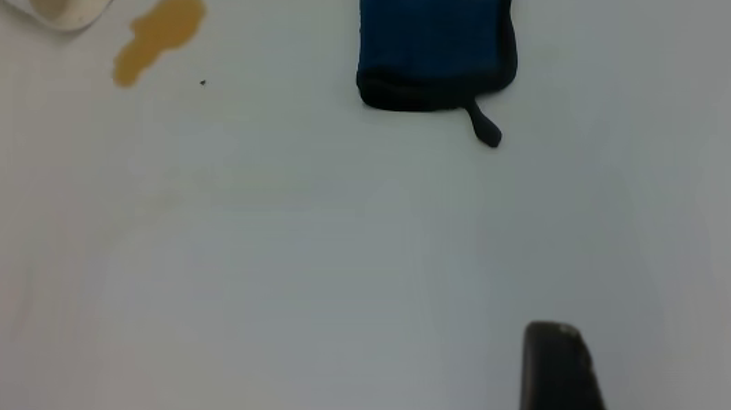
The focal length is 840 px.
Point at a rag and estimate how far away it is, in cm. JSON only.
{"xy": [434, 41], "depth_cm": 58.5}
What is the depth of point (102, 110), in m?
0.586
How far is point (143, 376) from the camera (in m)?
0.484
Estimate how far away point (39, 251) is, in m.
0.531
